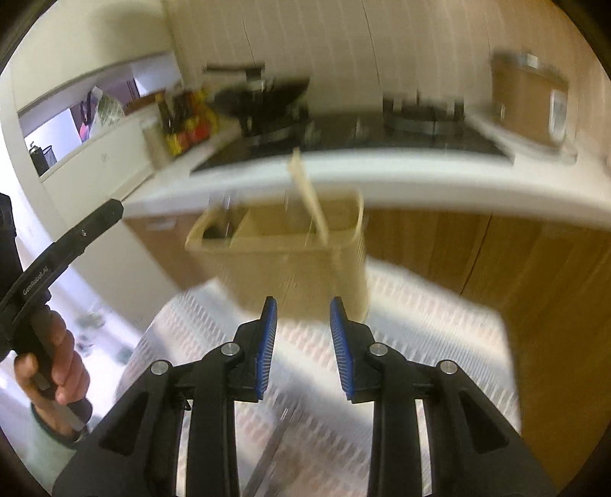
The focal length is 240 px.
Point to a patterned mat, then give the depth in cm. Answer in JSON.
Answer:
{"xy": [420, 344], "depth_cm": 23.2}

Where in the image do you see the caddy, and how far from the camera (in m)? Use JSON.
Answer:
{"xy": [282, 263], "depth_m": 0.219}

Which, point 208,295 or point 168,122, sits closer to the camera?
point 208,295

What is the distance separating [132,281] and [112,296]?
0.342 ft

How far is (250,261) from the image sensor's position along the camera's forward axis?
0.746 ft

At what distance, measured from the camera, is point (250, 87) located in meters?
0.410

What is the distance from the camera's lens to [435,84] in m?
0.585

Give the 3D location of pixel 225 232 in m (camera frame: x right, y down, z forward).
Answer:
(-0.096, -0.020, 0.274)

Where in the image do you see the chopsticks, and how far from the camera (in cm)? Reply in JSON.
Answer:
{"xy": [307, 195], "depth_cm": 23.1}

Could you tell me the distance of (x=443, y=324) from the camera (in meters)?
0.238

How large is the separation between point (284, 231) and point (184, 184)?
359 millimetres

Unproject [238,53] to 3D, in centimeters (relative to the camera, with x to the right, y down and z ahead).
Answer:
(-26.2, -78.2, 67.2)

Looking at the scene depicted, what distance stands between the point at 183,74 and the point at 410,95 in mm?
983

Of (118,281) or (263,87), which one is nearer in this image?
(263,87)

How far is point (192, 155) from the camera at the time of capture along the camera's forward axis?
2.281 ft

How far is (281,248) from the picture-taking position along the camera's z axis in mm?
202

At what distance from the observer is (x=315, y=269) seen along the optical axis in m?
0.217

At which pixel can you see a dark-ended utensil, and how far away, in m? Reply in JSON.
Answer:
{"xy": [225, 219], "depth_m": 0.275}

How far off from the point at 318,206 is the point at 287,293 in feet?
0.327

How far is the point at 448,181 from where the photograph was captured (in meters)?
0.285

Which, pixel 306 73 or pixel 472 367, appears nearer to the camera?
pixel 472 367
